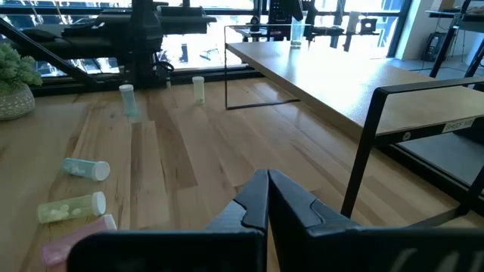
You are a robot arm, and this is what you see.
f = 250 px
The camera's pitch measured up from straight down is 60 deg.
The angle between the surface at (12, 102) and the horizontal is 76 deg.
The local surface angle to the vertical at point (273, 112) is 90 deg.
